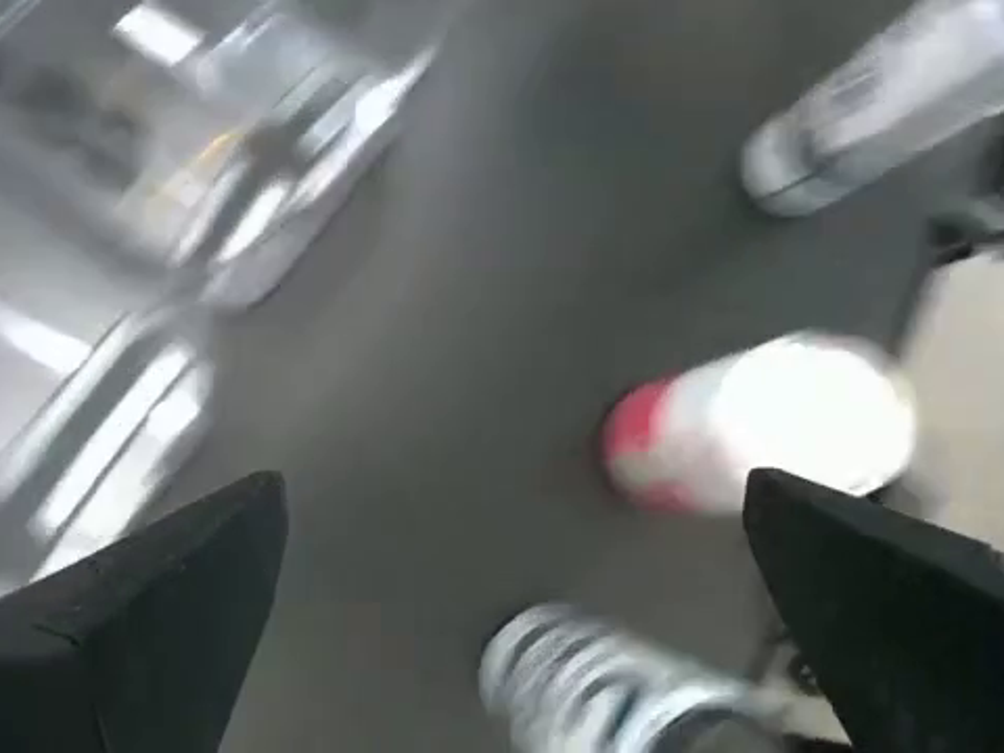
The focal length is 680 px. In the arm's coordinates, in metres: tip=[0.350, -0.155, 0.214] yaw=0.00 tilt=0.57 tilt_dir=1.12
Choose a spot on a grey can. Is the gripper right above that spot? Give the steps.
Grey can: at (588, 691)
Spot straight below the gripper: (354, 496)
Gap right in the picture ≈ 0.056 m
Gap up in the picture ≈ -0.058 m
Picture right, in the arm's axes = (cos(yaw), sin(yaw)) = (cos(0.00), sin(0.00)) = (1.000, 0.000)
Picture up, in the arm's axes = (-sin(yaw), cos(yaw)) = (0.000, 1.000)
Move = gap right × picture right + gap up × picture up = 0.056 × (1.000, 0.000) + (-0.058) × (0.000, 1.000) = (0.056, -0.058) m
Goal = tip + move = (0.350, -0.155) + (0.056, -0.058) = (0.406, -0.213) m
Distance to move = √(0.056² + (-0.058)²) = 0.081 m
Lined up (within 0.02 m)? 0.081 ≥ 0.02, so no
